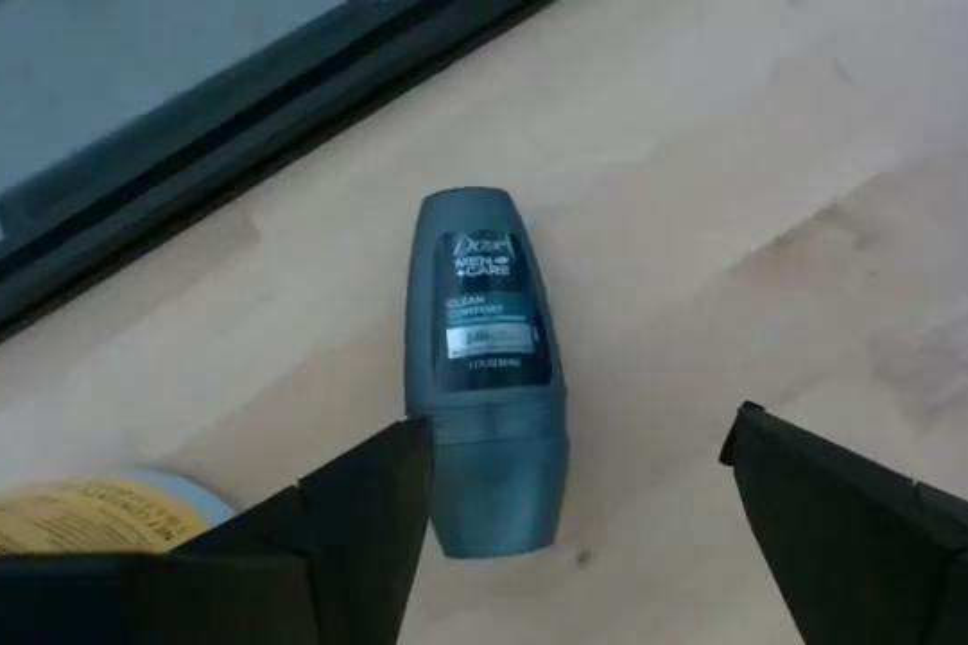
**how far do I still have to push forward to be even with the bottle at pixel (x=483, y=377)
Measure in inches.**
roughly 1.5 inches

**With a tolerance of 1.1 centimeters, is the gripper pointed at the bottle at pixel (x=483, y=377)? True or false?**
false

